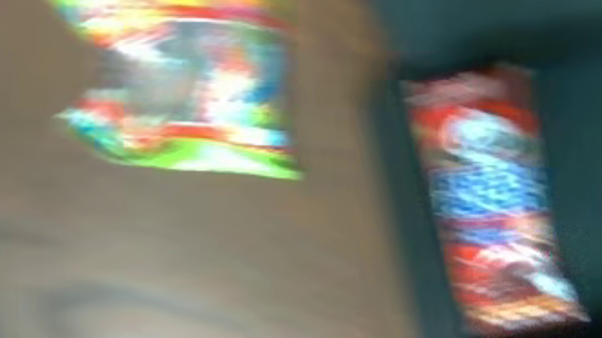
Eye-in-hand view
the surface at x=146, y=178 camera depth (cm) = 36.2
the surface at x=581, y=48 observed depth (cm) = 37.3
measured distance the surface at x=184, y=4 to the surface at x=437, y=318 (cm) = 22.2
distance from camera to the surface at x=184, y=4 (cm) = 33.6
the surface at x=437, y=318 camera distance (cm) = 31.8
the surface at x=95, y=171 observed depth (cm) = 35.9
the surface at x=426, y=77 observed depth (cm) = 33.3
